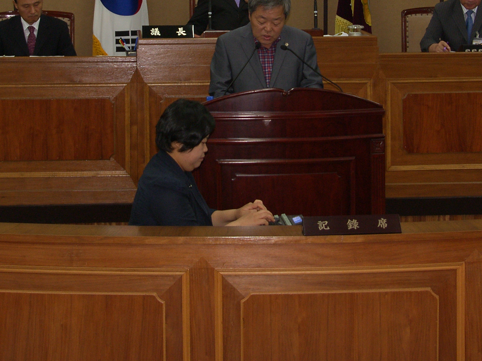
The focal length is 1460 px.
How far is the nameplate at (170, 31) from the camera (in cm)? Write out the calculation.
Edges: (141, 32), (193, 31)
Physical span ≈ 27.5 cm
Span in pixels = √((193 - 141)² + (32 - 31)²) = 52 px
Depth = focal length × physical span / span in pixels = 1460 × 27.5 / 52 = 772.1 cm
